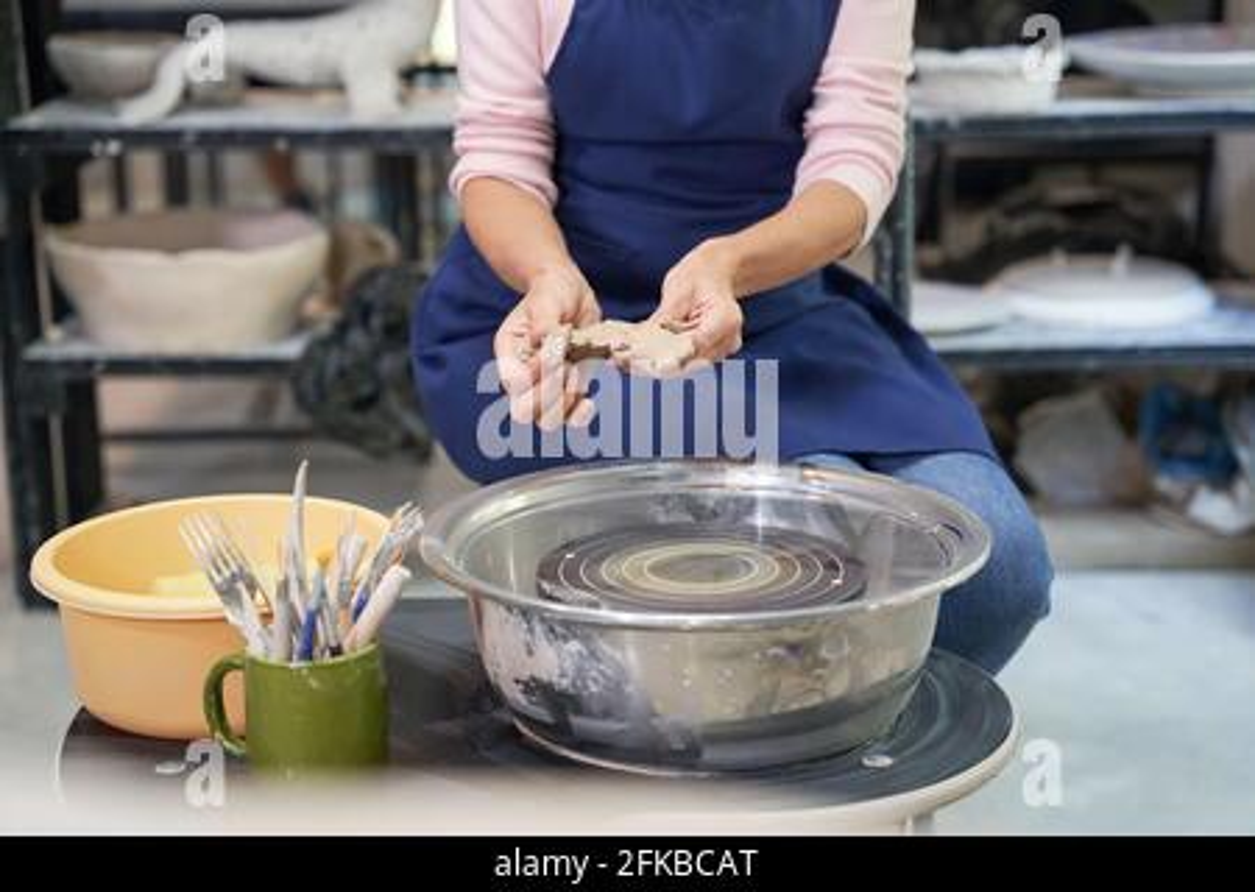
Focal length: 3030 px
Q1. Distance from camera: which is greater, the white bowl on shelf at pixel (188, 277) or the green ceramic mug?
A1. the white bowl on shelf

Q2. Looking at this picture, how long is the white bowl on shelf at pixel (188, 277)?
A2. ~1.1 ft

Q3. How long do you think the ceramic plate on shelf at pixel (1105, 291) is?
A3. ~0.9 ft

Q4. Please estimate the real-world length of the green ceramic mug, taking its longest visible dimension.
A4. ~0.4 ft

Q5. Please report the distance between the lens and the pottery tool at pixel (297, 542).
A5. ~6.9 ft

Q6. Is the fork-shaped tool at pixel (227, 575) more than 0.18 ft in width? Reply YES or NO.
A6. NO

